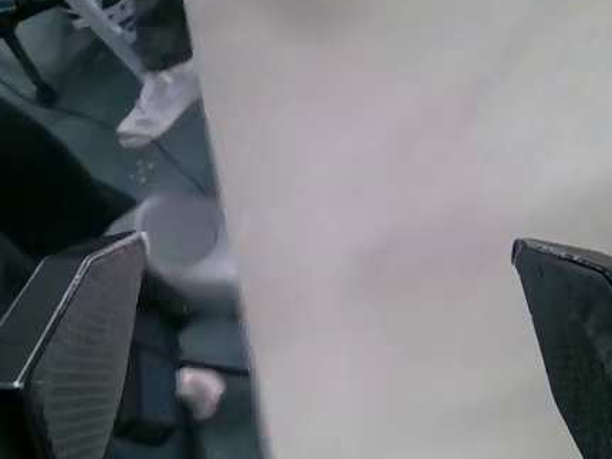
**Is point (331,240) more in the foreground than point (148,122)?**
yes

**Depth to point (74,405), please.**
Estimated at 70 mm.

**Depth comparison between point (296,454) and point (331,230): which is farther?**
That's point (331,230).

